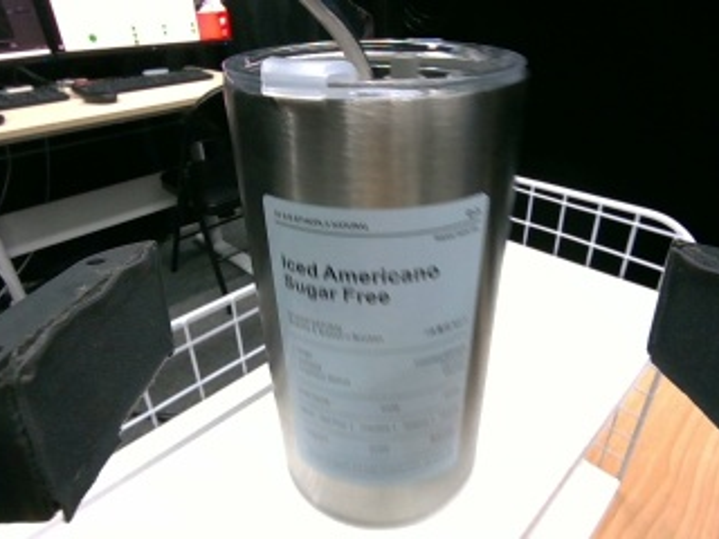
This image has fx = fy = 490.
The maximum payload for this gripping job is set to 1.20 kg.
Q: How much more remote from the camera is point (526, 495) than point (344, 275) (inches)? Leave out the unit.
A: 3
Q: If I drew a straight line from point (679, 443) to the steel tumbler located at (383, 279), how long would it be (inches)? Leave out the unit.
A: 19
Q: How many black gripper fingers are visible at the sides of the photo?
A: Two black gripper fingers are visible, one at each side.
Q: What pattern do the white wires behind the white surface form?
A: The white wires form a grid pattern.
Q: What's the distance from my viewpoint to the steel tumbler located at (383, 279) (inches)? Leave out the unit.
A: 5
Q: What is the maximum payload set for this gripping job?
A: The maximum payload is set to 1.20 kg.
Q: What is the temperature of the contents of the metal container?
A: The temperature of the contents cannot be determined from the photo.
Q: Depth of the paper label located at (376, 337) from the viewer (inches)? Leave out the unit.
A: 5
